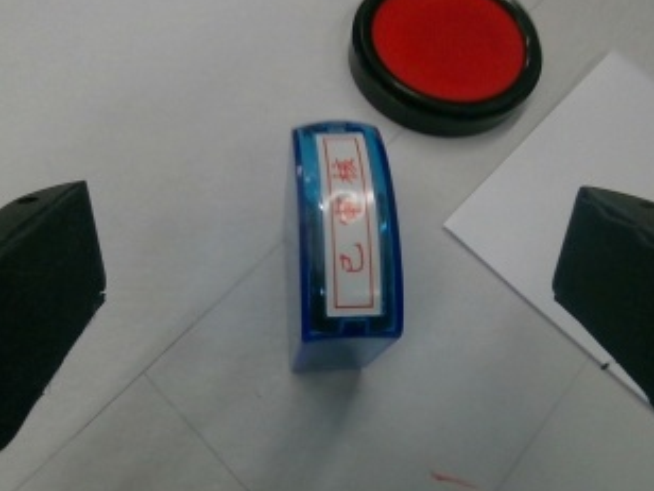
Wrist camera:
Which is at a greater distance from the camera, the blue stamp @ (342, 247) or the black case @ (446, 54)? Answer: The black case
Distance, point (608, 222) to the blue stamp @ (342, 247)? Spell it out. Answer: Five centimetres
Determine the distance from the black case @ (446, 54) to point (389, 358). Spell it out. Answer: Eleven centimetres
Taking depth into account, what's the distance between point (629, 7) and point (209, 294)? Spell it out. Answer: Twenty-one centimetres
